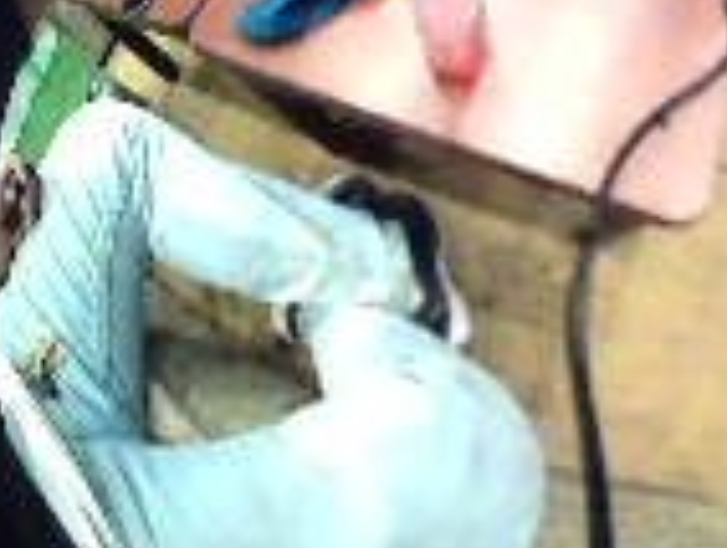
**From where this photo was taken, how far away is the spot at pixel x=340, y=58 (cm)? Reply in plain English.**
35.3 cm.

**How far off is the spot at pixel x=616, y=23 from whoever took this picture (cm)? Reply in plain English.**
Somewhere near 25.4 cm.

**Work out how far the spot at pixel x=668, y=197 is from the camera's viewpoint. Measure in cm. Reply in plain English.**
About 24.8 cm.

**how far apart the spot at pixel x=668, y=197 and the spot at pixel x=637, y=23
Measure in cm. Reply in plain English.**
They're about 17.9 cm apart.

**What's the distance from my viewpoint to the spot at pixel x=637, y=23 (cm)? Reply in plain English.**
Depth: 24.6 cm.

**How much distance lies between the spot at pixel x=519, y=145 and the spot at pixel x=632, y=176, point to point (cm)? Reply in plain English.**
Around 10.2 cm, point to point.

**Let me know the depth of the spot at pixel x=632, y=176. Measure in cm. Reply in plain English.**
It's 26.0 cm away.

